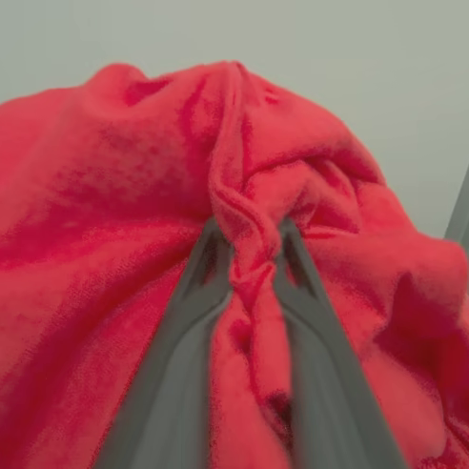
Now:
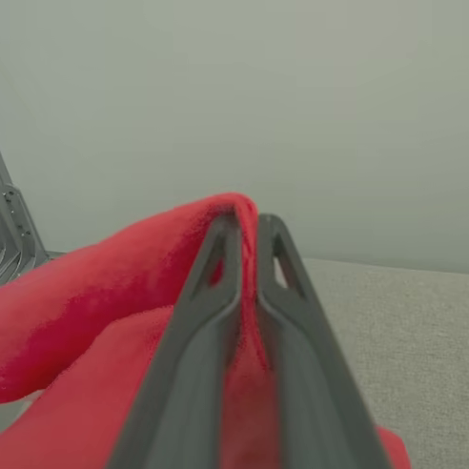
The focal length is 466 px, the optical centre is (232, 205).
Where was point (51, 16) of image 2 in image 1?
out of view
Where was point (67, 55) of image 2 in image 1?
out of view
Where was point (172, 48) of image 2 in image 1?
out of view
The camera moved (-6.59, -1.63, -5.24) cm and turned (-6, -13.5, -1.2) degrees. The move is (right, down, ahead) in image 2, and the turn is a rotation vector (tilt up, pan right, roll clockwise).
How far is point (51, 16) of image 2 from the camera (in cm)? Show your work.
In image 1: out of view, so can't triangulate
Estimated depth ≈ 63.9 cm
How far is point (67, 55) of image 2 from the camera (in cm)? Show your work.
In image 1: out of view, so can't triangulate
Estimated depth ≈ 67.3 cm
